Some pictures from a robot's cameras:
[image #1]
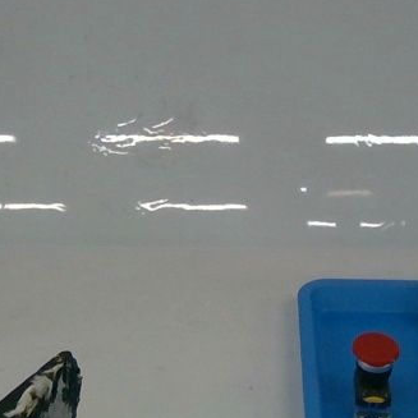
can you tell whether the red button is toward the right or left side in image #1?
Right.
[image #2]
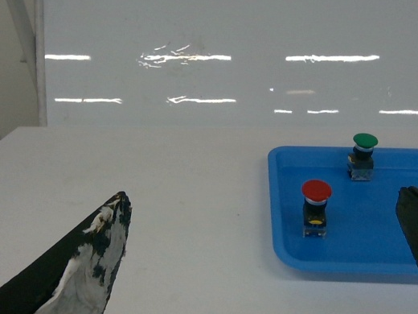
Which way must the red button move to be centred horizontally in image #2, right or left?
Left.
